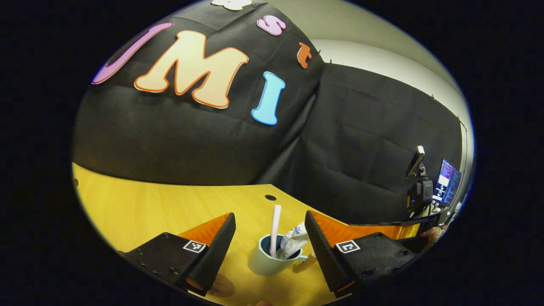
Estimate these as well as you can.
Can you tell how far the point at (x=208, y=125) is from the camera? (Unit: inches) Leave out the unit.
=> 17.2
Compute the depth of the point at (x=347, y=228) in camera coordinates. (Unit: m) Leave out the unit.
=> 0.092
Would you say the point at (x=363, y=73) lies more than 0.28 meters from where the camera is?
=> yes
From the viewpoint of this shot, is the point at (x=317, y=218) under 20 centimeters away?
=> yes
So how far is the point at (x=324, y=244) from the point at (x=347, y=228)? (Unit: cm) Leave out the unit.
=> 3.3
